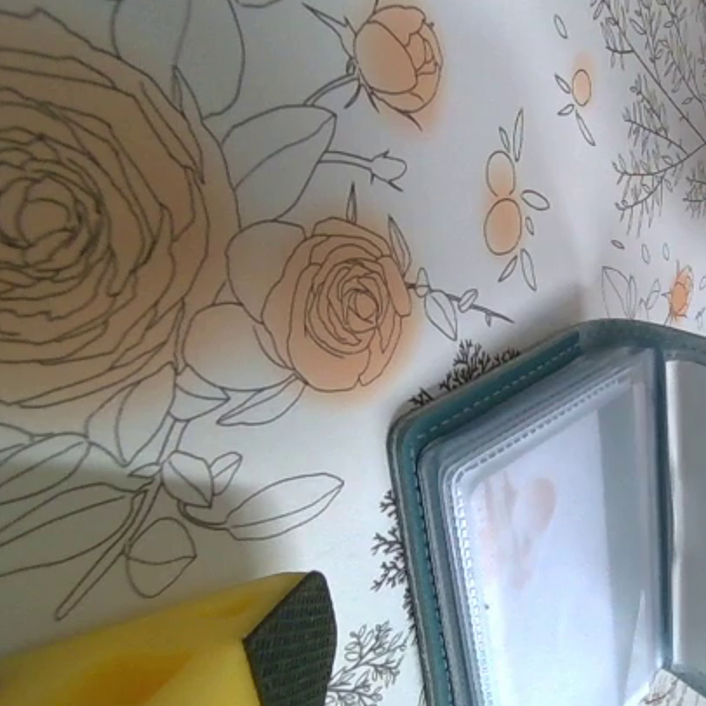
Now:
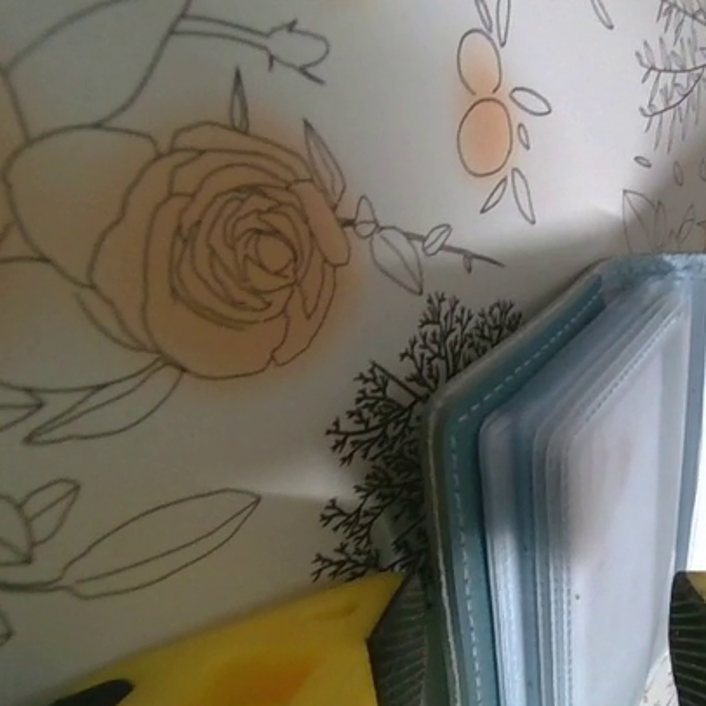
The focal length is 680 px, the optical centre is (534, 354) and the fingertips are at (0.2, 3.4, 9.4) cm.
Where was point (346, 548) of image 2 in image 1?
[396, 532]
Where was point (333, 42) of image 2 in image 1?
[408, 163]
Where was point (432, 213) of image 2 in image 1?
[465, 280]
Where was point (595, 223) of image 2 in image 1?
[581, 291]
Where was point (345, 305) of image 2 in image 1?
[406, 344]
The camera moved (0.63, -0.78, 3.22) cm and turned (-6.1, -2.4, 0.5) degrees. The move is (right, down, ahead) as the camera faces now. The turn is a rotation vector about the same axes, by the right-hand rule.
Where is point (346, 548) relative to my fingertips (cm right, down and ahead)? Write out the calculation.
Same point in image 1: (396, 532)
Lens distortion: small
With the camera's turn undone = (396, 532) rotated by (6.1, 2.4, -0.5) degrees = (429, 456)
Disparity in y = 456 - 548 = -92 px
Pixels from centre = 456 - 354 = 102 px
Depth = (focal length * move down - pixels from centre * move ahead) / disparity = (680 * (-0.78) - 102 * 3.22) / (-92) = (-530.4 - 328.44) / (-92) = -858.84 / (-92) = 9.3 cm
Right of the camera = (x - centre x) * depth / focal length = (346 - 534) * 9.3 / 680 = -2.6 cm
Down from the camera = (y - centre y) * depth / focal length = (548 - 354) * 9.3 / 680 = 2.7 cm
From the fingertips = (right, down, depth) - fingertips = (-2.6, 2.7, 9.3) - (0.2, 3.4, 9.4) = (-2.8, -0.7, -0.1) cm
Between the fingers? maybe
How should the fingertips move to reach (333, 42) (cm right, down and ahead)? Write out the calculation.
Same point in image 1: (408, 163)
Lens distortion: small
With the camera's turn undone = (408, 163) rotated by (6.1, 2.4, -0.5) degrees = (431, 85)
Disparity in x = 431 - 333 = 98 px
Pixels from centre = 431 - 534 = -103 px
Depth = (focal length * move right - pixels from centre * move ahead) / disparity = (680 * 0.63 - (-103) * 3.22) / 98 = (428.4 - (-331.66)) / 98 = 760.06 / 98 = 7.8 cm
Right of the camera = (x - centre x) * depth / focal length = (333 - 534) * 7.8 / 680 = -2.3 cm
Down from the camera = (y - centre y) * depth / focal length = (42 - 354) * 7.8 / 680 = -3.6 cm
From the fingertips = (right, down, depth) - fingertips = (-2.3, -3.6, 7.8) - (0.2, 3.4, 9.4) = (-2.5, -7.0, -1.6) cm
Between the fingers? no
